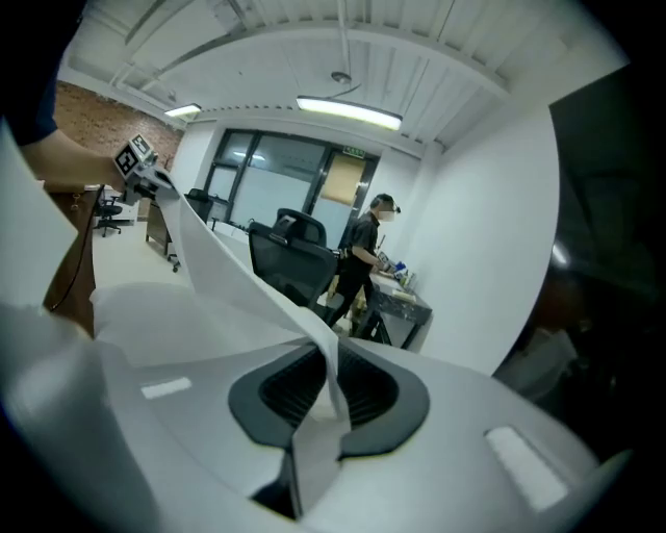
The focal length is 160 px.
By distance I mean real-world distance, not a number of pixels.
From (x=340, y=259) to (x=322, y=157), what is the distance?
84.01 inches

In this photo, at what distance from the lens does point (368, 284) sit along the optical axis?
1356mm

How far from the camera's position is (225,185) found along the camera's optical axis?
2728mm

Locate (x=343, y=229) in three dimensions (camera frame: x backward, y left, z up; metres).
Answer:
(-2.714, -0.160, 0.553)

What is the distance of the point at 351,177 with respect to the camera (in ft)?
8.280

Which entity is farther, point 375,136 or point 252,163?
point 252,163

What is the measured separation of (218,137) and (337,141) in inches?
106.32

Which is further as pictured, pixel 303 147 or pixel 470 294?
pixel 303 147

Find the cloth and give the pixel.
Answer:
[229,280]

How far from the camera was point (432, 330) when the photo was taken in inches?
39.25

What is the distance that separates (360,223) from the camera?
128.4cm

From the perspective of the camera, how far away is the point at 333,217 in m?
2.698

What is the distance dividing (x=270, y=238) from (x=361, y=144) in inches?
96.75

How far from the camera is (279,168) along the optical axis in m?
2.599

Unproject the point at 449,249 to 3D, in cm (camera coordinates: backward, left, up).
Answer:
(-114.5, -96.1, 9.7)

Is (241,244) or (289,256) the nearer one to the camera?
(289,256)

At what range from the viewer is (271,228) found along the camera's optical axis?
68.3 cm

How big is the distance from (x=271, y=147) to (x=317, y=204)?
1546mm
